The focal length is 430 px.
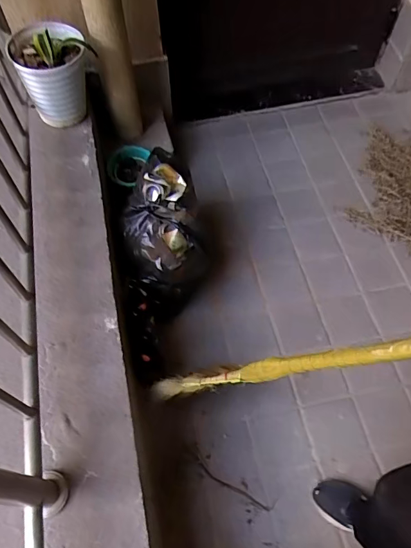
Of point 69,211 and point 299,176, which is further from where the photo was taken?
point 299,176

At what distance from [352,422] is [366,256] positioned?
0.585 meters

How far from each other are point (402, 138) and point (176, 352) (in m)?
1.378

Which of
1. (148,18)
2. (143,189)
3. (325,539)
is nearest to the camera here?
(325,539)

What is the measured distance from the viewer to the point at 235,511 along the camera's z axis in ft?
3.649

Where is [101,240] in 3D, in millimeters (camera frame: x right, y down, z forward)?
(-277, -88, 1157)

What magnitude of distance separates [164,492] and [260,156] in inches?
52.29

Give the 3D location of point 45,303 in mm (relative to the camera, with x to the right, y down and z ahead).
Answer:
(-401, 75, 1071)

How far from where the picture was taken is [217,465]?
1.160 meters

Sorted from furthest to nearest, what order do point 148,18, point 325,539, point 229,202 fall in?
point 229,202 → point 148,18 → point 325,539

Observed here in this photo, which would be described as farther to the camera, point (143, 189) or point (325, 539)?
point (143, 189)

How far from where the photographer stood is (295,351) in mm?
1374

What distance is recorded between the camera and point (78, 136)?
1.343 metres

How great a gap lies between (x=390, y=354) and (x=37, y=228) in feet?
3.130

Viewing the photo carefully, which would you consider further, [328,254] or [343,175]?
[343,175]

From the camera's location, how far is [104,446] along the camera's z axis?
88.9cm

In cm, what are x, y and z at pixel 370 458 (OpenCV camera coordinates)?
(45.6, 51.1, 118.3)

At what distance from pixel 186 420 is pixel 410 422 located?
652 mm

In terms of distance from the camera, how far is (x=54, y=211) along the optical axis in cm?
122.0

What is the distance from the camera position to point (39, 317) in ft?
3.478

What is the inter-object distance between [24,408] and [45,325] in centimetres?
28.6

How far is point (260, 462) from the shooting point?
117.1cm

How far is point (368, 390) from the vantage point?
1293 millimetres
